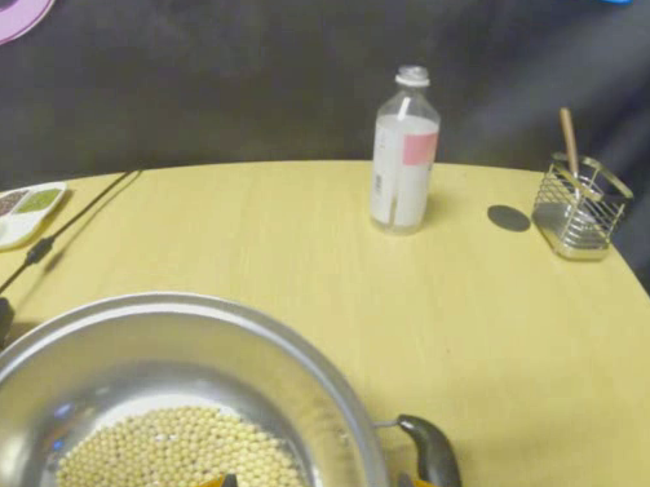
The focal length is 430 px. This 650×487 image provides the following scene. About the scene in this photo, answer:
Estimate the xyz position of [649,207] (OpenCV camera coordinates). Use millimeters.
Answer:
(577, -107, 579)

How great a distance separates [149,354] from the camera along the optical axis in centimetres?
26.2

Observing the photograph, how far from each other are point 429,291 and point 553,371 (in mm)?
139

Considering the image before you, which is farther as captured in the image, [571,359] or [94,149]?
[94,149]

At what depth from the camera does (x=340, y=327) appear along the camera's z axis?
33.3cm

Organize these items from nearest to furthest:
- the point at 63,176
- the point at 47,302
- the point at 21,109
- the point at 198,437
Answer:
1. the point at 198,437
2. the point at 47,302
3. the point at 21,109
4. the point at 63,176

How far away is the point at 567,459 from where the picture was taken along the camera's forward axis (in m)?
0.225

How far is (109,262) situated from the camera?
0.408 meters

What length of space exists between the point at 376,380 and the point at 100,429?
8.52 inches

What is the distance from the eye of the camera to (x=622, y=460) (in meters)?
0.216

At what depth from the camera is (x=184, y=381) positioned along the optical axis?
270 mm

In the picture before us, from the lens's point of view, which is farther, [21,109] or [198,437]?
[21,109]

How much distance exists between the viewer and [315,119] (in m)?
0.538

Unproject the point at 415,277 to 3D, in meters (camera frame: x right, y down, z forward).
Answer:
(0.085, 0.034, 0.383)

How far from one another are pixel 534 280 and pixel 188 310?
1.072ft

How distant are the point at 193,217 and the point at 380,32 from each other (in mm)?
340

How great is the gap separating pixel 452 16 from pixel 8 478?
0.671 metres

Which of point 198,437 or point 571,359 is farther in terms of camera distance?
point 571,359

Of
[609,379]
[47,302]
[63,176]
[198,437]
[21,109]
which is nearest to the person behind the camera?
[198,437]

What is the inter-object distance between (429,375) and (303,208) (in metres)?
0.267

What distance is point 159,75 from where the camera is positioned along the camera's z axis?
47.7 cm

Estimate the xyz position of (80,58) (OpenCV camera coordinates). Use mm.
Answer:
(-321, -303, 440)

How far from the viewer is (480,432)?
25.0 cm
